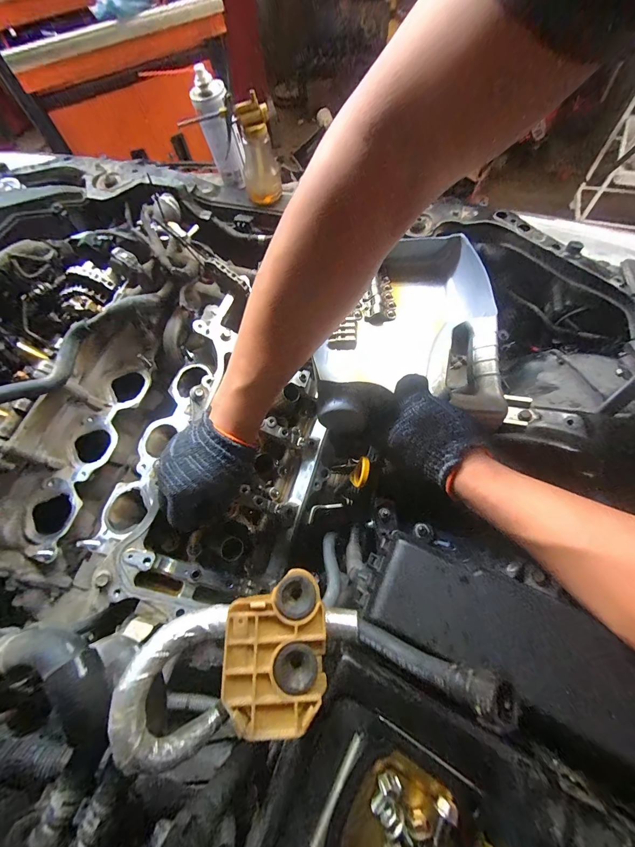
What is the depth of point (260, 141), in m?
0.565
